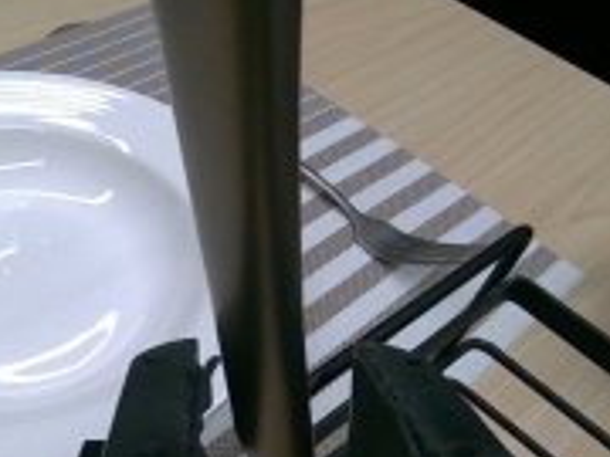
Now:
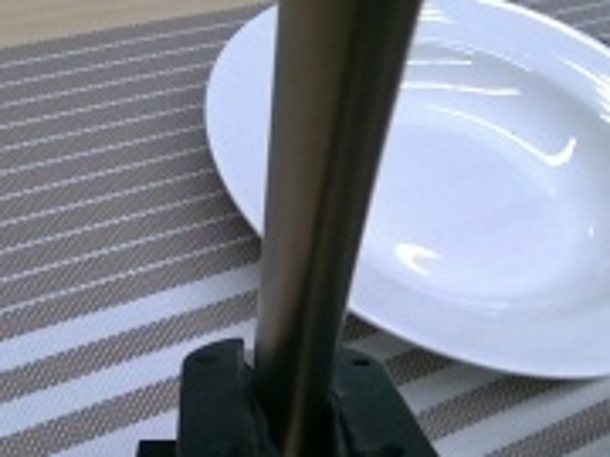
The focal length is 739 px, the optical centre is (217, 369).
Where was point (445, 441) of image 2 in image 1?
out of view
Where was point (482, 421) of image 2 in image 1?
out of view
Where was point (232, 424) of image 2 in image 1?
on the gripper
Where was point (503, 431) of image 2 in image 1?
out of view
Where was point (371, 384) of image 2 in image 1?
on the gripper
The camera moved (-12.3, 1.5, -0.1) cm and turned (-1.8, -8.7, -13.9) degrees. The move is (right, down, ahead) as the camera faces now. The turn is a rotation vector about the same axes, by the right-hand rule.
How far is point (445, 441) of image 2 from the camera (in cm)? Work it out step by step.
Match in image 1: out of view, so can't triangulate
Estimated depth ≈ 24.9 cm
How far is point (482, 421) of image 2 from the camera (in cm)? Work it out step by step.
Match in image 1: out of view, so can't triangulate
Estimated depth ≈ 25.5 cm
